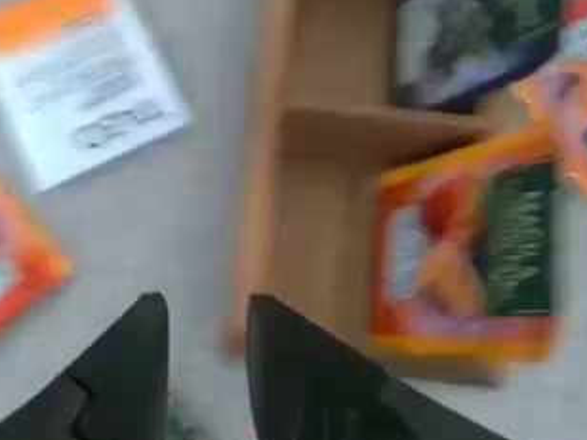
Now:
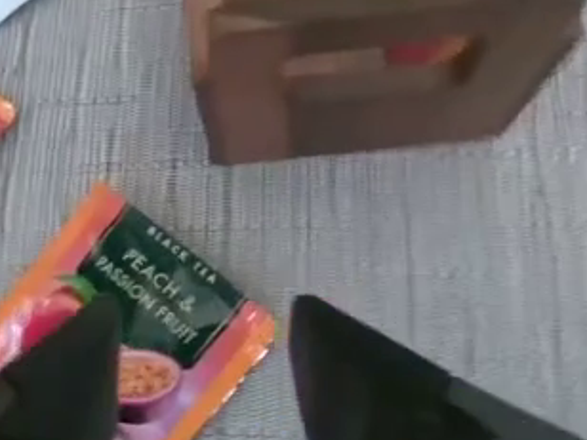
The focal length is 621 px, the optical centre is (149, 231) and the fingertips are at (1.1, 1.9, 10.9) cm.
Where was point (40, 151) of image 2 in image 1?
[91, 311]
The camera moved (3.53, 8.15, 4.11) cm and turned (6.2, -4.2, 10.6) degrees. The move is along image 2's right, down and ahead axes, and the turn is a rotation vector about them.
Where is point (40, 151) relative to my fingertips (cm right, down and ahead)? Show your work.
In image 1: (91, 311)
Lens distortion: small
With the camera's turn undone = (91, 311) rotated by (-6.2, 4.2, -10.6) degrees = (158, 385)
Disparity in y = 385 - 151 = 234 px
Pixels from centre = 385 - 231 = 154 px
Depth = (focal length · move down - pixels from centre · move ahead) / disparity = (621 · 8.15 - 154 · 4.11) / 234 = (5061.15 - 632.94) / 234 = 4428.21 / 234 = 18.9 cm
Right of the camera = (x - centre x) · depth / focal length = (40 - 149) · 18.9 / 621 = -3.3 cm
Down from the camera = (y - centre y) · depth / focal length = (151 - 231) · 18.9 / 621 = -2.4 cm
Offset = (right, down, depth) - fingertips = (-3.3, -2.4, 18.9) - (1.1, 1.9, 10.9) = (-4.4, -4.3, 8.0) cm
Between the fingers? no
